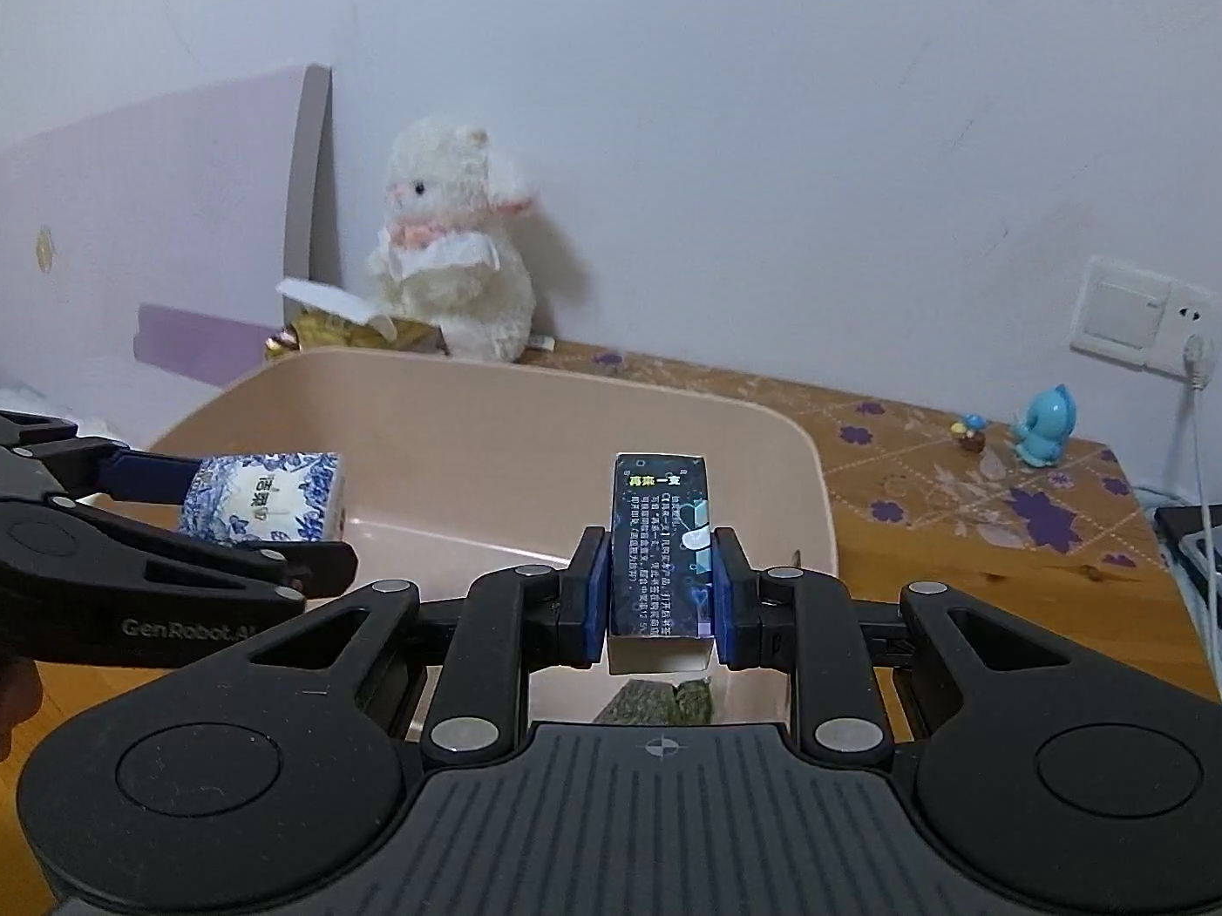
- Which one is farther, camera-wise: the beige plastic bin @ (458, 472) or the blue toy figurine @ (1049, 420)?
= blue toy figurine
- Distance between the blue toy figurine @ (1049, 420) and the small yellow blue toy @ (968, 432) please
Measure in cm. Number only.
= 7.3
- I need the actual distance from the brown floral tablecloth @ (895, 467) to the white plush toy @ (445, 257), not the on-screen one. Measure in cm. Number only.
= 39.7
